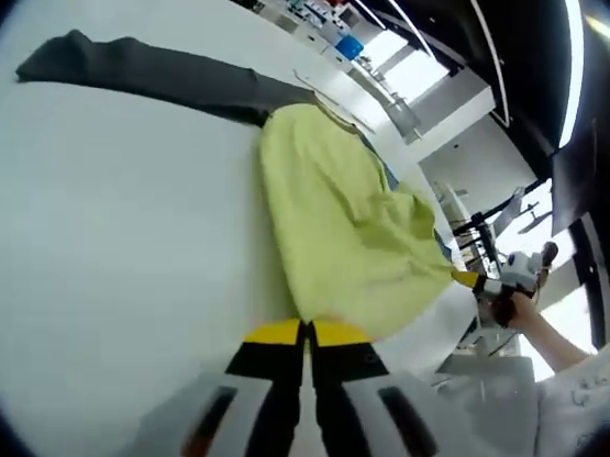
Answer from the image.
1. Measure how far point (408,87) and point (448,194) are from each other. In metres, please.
4.078 metres.
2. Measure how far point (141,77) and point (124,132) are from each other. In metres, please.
0.080 metres.
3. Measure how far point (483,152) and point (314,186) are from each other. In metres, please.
5.506 metres.
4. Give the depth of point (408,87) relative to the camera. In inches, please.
177.2 inches.
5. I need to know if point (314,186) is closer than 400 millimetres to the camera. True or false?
True.
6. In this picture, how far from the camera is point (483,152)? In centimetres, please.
375.4 centimetres.
